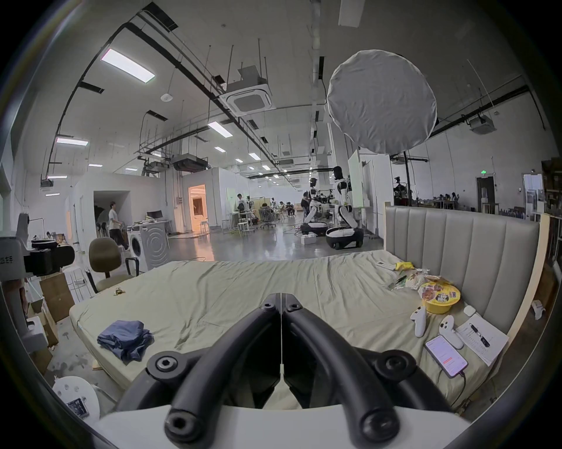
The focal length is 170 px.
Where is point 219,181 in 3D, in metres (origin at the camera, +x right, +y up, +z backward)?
(-2.807, 1.957, -7.118)

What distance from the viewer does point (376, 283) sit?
703 millimetres

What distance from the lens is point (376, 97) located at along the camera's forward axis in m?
0.793

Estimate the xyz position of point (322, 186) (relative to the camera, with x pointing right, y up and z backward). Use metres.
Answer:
(1.887, 1.733, -7.284)

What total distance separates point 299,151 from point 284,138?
3.617ft

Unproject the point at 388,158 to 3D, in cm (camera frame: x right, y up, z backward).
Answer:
(179.4, 110.9, -226.9)

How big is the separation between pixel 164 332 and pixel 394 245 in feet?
4.519

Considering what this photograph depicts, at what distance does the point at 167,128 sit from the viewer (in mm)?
5535

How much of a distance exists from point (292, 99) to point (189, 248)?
21.131ft

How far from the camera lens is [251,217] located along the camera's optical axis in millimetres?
6698

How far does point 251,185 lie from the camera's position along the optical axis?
7577mm

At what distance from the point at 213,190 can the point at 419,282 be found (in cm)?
784.5

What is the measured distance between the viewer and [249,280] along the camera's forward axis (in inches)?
36.41

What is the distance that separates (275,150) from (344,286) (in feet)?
27.177

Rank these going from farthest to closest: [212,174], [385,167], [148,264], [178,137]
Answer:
1. [212,174]
2. [178,137]
3. [385,167]
4. [148,264]

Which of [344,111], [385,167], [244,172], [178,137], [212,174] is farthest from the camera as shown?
[244,172]

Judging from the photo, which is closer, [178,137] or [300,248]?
[300,248]

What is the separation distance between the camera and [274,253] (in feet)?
11.024

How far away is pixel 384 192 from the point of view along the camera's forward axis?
2.702m

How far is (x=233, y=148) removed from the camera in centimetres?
755.4

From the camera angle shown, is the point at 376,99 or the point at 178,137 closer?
the point at 376,99

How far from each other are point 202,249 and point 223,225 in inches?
124.31

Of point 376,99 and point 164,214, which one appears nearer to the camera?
point 376,99
